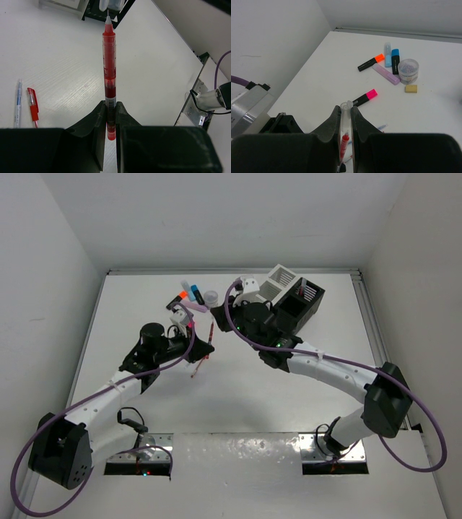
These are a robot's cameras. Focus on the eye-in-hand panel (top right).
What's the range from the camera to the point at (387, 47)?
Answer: 53.9 centimetres
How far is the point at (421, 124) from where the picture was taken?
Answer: 37.2 centimetres
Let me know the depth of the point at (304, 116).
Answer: 52.7 centimetres
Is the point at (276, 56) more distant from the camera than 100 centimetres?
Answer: no
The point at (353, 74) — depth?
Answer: 54.9 centimetres
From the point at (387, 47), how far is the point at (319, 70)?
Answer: 30.2 centimetres
